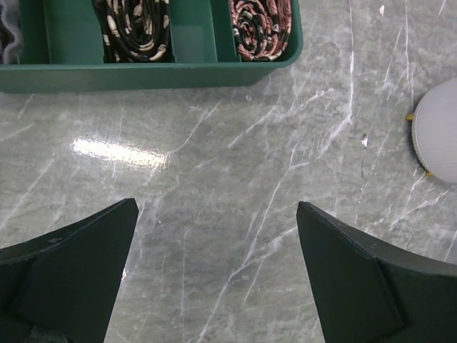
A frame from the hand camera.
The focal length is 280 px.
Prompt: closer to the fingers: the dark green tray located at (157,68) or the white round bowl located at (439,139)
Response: dark green tray

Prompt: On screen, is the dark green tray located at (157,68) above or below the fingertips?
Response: above

